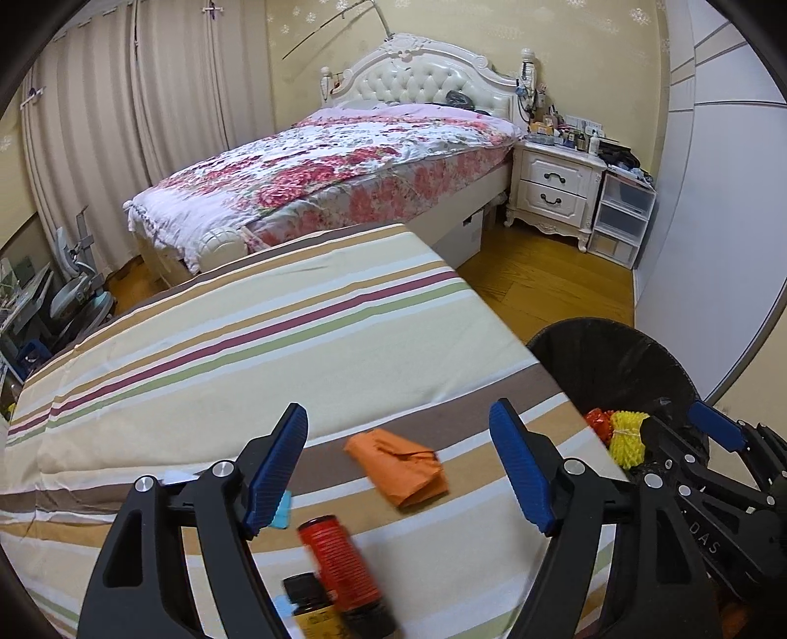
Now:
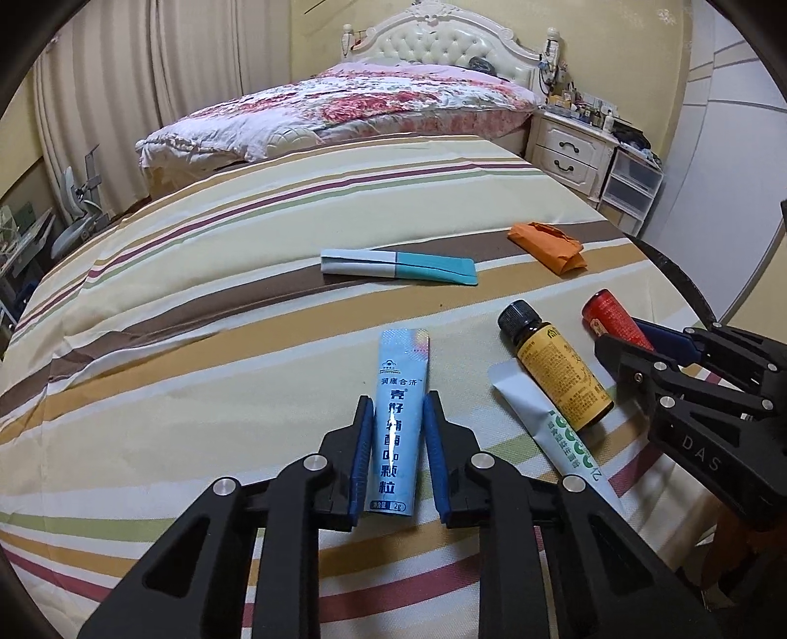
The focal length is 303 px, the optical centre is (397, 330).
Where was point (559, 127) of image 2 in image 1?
[542, 157]
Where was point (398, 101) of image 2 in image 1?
[348, 165]
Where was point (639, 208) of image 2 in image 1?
[634, 233]
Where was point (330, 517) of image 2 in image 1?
on the gripper
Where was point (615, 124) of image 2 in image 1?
[601, 145]
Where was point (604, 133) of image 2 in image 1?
[590, 157]
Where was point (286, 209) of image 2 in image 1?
[167, 386]
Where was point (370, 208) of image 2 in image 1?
[224, 398]
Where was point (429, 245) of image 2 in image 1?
hidden
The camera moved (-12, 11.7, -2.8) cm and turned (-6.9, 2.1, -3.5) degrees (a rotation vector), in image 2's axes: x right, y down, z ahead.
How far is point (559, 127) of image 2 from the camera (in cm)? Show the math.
Match in image 1: (542, 157)
Lens distortion: too large to triangulate
Depth by eye ≈ 124.2 cm
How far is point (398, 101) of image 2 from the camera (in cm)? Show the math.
Match in image 1: (348, 165)
Lens distortion: too large to triangulate
Depth by eye ≈ 64.9 cm
